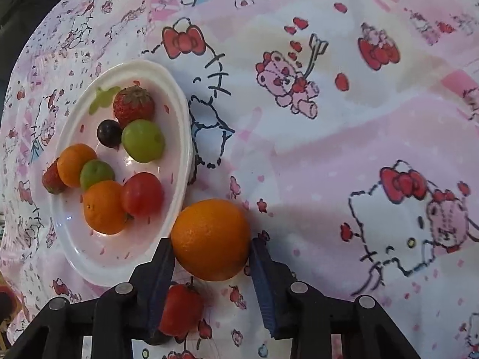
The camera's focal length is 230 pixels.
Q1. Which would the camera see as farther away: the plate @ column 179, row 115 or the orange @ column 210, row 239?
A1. It would be the plate.

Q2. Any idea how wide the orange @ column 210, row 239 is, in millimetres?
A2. Around 40 millimetres, I'd say.

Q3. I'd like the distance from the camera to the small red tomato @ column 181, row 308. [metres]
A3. The small red tomato @ column 181, row 308 sits about 0.127 metres away.

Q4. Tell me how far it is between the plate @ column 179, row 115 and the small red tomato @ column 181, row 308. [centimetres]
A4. About 12.3 centimetres apart.

